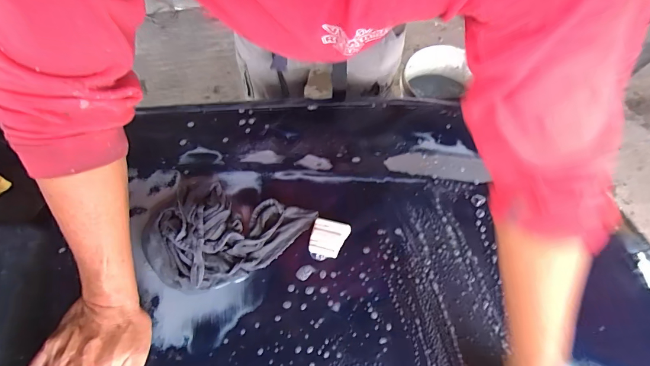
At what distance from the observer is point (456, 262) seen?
504 mm

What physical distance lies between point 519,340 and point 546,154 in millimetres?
197

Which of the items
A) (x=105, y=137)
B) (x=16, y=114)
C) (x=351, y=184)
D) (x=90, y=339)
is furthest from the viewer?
(x=351, y=184)

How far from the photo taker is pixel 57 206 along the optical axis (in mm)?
342

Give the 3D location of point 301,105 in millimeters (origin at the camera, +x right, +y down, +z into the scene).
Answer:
(-47, -156, 676)

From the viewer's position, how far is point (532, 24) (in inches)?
7.80

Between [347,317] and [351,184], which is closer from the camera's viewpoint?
[347,317]

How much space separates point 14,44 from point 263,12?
197mm

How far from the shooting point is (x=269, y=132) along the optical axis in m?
0.61

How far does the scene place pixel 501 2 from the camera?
7.68 inches

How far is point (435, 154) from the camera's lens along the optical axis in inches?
25.20

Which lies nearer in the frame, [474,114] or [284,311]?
[474,114]

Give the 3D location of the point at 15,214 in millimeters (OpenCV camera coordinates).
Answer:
(-460, 47, 498)

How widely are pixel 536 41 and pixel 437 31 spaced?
2619 mm

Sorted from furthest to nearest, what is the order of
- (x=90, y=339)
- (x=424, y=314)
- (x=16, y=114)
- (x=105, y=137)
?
(x=424, y=314), (x=90, y=339), (x=105, y=137), (x=16, y=114)

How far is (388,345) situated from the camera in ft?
1.42

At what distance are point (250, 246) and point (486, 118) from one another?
33.0 centimetres

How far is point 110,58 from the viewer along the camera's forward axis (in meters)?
0.31

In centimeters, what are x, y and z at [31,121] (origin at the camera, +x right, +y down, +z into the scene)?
(-25.2, -5.3, 28.8)

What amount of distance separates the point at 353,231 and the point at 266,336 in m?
0.19

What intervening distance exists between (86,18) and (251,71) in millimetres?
551

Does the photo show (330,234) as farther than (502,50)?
Yes

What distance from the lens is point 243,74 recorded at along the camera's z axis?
33.29 inches
